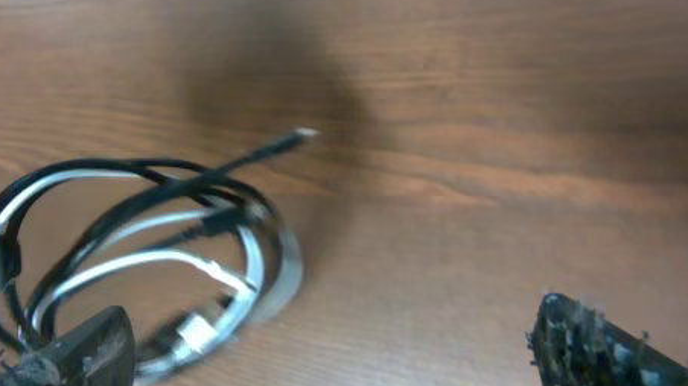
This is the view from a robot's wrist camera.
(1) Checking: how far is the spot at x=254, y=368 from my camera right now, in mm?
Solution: 333 mm.
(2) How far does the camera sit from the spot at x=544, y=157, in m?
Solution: 0.293 m.
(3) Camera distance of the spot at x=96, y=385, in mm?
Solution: 87 mm.
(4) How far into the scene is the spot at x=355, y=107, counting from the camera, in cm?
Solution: 35.1 cm.
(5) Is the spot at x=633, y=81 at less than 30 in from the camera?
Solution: Yep.
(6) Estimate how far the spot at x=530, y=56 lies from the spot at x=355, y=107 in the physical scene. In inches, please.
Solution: 4.6 in.
